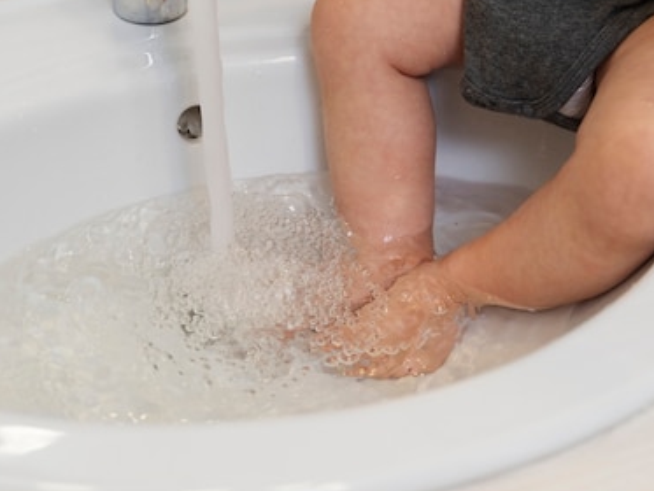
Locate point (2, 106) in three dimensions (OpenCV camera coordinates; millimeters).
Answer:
(-211, -91, 898)

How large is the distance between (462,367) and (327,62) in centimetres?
22

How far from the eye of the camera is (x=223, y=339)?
880mm

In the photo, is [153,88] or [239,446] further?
[153,88]

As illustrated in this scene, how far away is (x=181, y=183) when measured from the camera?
3.25 feet

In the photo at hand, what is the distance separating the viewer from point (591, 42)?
83cm

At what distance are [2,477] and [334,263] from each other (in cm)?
38

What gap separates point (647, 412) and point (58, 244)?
46 cm

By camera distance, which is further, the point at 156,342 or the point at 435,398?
the point at 156,342

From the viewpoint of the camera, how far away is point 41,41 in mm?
960

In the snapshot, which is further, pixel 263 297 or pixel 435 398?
pixel 263 297

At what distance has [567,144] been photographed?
0.97 metres

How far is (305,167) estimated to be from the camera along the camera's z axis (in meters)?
1.02

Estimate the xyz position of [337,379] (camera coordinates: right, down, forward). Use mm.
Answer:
(7, 83, 847)

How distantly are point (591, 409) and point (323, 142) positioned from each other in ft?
1.46

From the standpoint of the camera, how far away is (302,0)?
101 centimetres

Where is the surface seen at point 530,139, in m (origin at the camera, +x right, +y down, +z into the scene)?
(0.15, -0.08, 0.99)

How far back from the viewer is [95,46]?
961 mm

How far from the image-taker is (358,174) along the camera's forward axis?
2.97 feet

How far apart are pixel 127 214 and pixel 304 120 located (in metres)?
0.15

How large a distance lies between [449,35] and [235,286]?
0.72 feet
